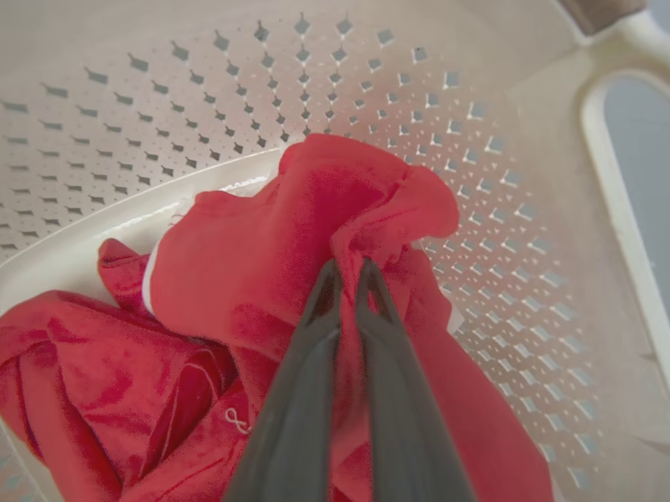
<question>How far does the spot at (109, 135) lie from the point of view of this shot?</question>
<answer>133 millimeters</answer>
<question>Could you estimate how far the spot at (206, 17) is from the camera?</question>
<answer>95 millimeters</answer>
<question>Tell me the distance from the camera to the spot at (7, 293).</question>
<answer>200 millimeters</answer>
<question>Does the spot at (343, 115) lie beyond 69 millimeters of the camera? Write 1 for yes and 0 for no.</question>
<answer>1</answer>
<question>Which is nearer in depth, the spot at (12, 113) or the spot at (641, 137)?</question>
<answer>The spot at (12, 113)</answer>
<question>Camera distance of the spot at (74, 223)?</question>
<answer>187 millimeters</answer>
